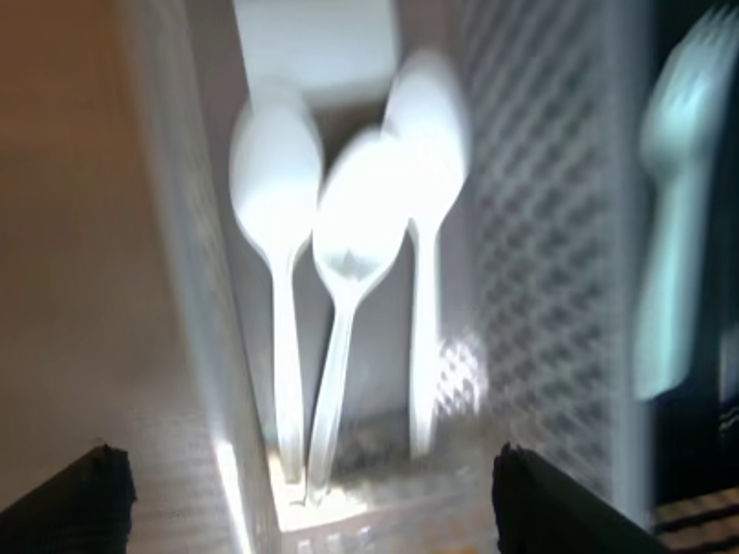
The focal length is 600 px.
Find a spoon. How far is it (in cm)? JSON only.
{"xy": [275, 165], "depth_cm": 24.9}
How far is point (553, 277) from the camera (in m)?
0.213
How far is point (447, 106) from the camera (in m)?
0.255
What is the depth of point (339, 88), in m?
0.252
